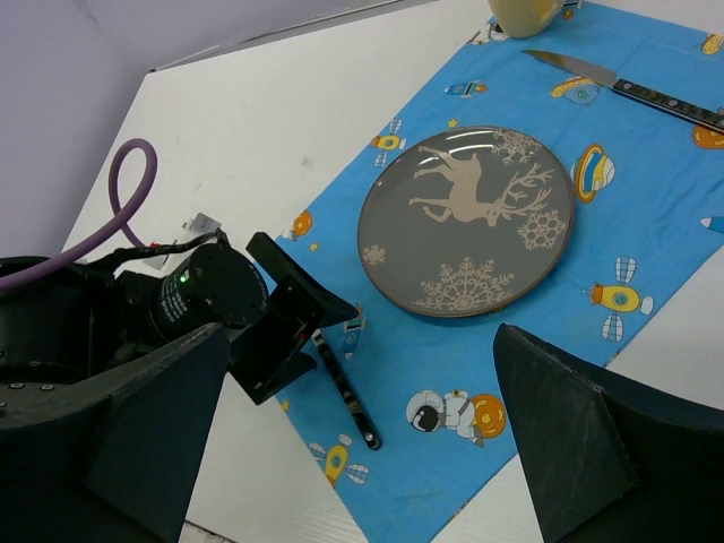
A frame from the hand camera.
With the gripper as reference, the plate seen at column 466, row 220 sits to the right.
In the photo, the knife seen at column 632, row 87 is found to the right of the gripper.
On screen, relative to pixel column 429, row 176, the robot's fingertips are lower.
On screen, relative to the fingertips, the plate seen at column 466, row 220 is higher.
